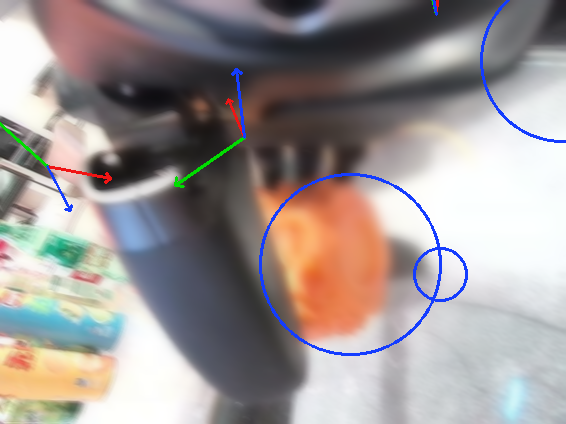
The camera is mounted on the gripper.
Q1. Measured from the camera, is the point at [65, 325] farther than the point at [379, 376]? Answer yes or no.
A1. Yes

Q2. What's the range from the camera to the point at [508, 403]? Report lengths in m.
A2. ~0.121 meters

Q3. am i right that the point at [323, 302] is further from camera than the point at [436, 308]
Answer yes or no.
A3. No

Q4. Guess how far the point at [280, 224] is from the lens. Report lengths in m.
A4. ~0.119 meters

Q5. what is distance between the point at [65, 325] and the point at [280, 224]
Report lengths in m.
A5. ~0.436 meters

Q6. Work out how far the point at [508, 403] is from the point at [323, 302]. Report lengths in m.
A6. ~0.102 meters

